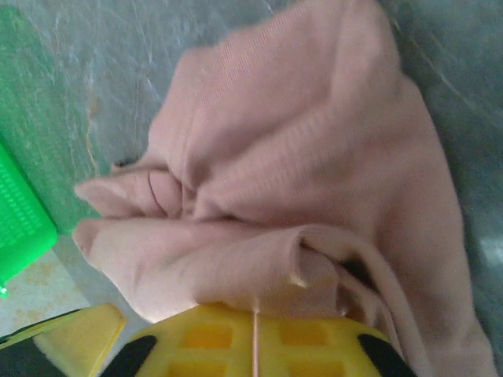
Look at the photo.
Getting the TCP in line with the pink cloth at (x=288, y=192) takes 0.01m to the right and 0.03m up.
In this image, the depth of the pink cloth at (x=288, y=192) is roughly 0.09m.
